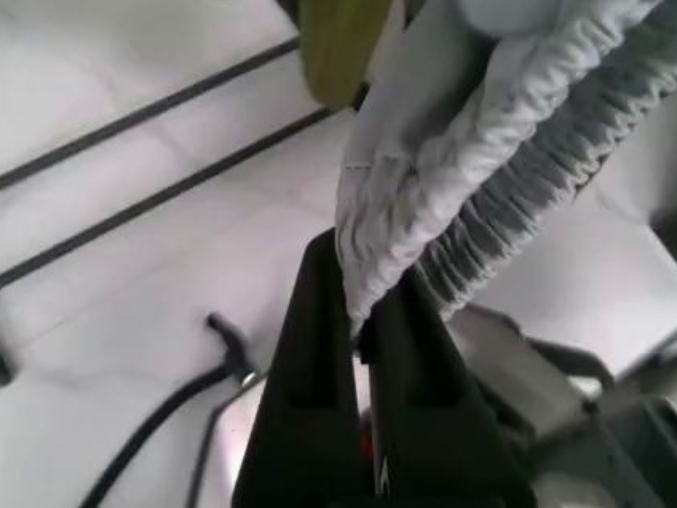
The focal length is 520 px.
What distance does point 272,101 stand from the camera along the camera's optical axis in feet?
3.00

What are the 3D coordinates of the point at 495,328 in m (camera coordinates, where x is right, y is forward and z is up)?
(0.186, 0.631, -0.089)

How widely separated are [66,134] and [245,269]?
0.37 meters

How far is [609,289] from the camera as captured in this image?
947 mm

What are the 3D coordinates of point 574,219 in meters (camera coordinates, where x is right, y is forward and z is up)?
(0.424, 0.969, 0.062)

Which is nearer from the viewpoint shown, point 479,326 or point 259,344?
point 479,326

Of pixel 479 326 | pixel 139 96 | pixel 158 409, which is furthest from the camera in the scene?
pixel 139 96

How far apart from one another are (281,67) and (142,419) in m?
0.64

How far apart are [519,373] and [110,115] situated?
28.98 inches

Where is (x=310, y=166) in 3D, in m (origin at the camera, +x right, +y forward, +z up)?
(-0.049, 0.895, 0.149)

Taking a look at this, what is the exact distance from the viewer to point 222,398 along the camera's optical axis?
768mm

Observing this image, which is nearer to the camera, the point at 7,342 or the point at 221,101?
the point at 7,342

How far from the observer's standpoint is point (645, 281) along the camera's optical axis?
0.97 meters

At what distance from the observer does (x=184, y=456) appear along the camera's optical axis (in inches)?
28.91

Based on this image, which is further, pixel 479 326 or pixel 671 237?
pixel 671 237

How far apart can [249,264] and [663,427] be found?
610 millimetres

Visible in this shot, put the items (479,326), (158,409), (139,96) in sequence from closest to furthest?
(479,326) < (158,409) < (139,96)

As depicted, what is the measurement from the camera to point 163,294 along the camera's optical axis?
0.79m

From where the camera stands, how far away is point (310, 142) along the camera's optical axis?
906 mm

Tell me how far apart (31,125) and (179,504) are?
63.9cm

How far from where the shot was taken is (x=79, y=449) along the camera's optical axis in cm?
70.9

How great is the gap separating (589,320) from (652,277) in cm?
15.9

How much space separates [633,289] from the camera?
957 mm
